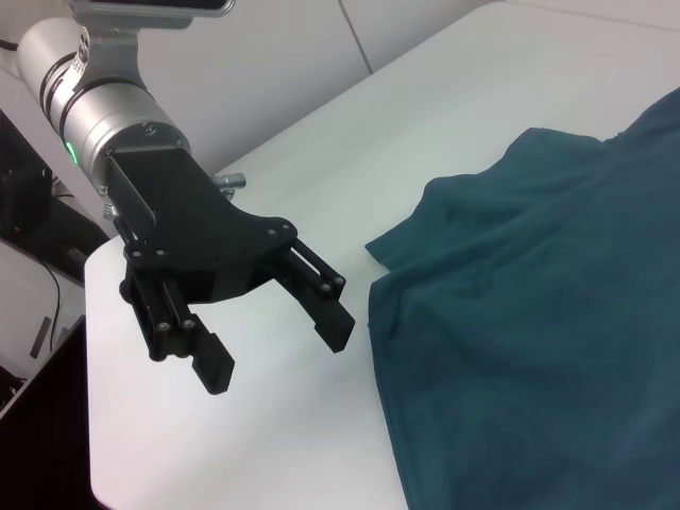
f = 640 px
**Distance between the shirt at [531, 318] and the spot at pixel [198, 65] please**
~0.529 metres

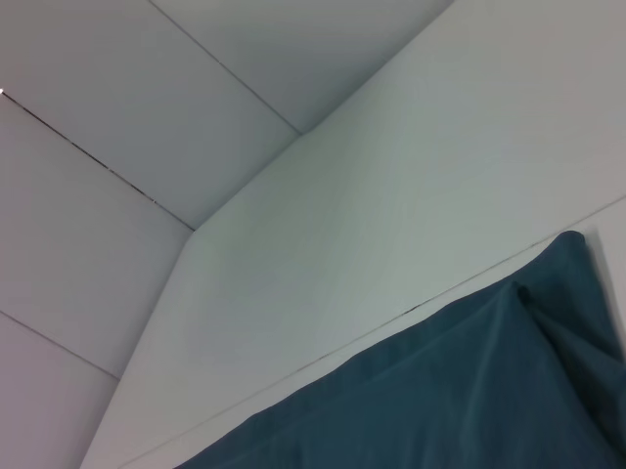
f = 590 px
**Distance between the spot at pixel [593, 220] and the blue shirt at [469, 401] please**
~0.143 metres

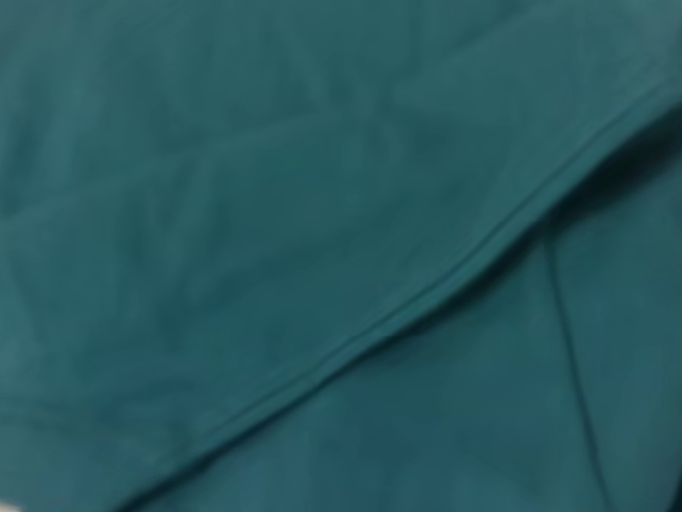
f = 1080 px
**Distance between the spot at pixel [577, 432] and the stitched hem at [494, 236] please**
~0.055 metres

